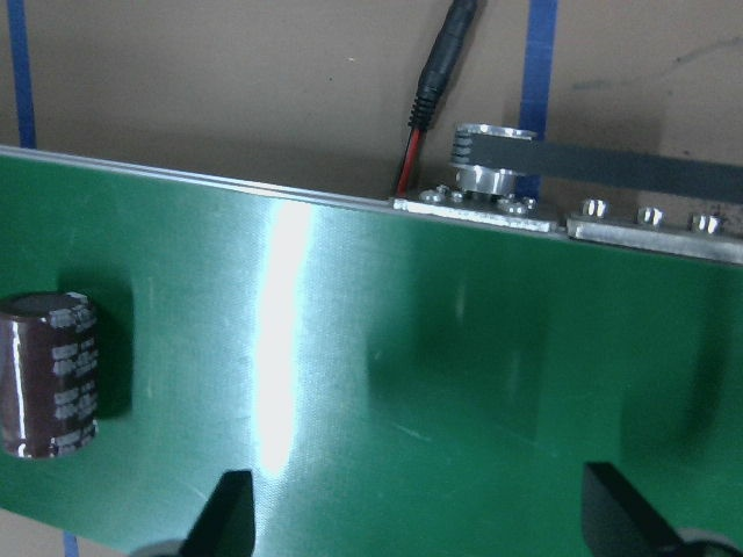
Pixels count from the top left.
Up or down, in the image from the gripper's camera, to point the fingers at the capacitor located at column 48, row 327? Up
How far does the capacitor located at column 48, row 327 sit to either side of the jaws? Left by 11.8 cm
